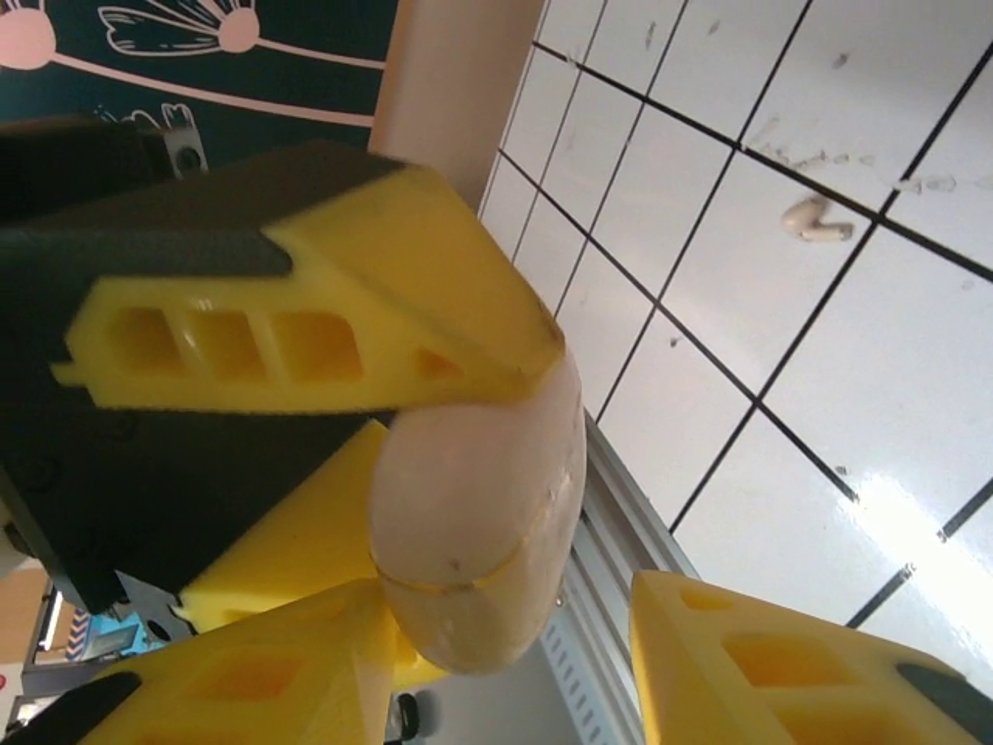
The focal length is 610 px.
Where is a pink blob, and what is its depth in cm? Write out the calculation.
Pixel: (239, 27)
Edges: (219, 30), (259, 30)
Span in pixels = 259 - 219 = 40 px
Real span ~ 3.5 cm
Depth = focal length * real span / span in pixels = 610 * 3.5 / 40 = 53.4 cm
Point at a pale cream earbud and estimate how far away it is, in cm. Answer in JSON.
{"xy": [801, 221], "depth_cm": 29.2}
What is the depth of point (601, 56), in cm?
45.8
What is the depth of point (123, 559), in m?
0.118
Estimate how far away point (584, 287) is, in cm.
45.9
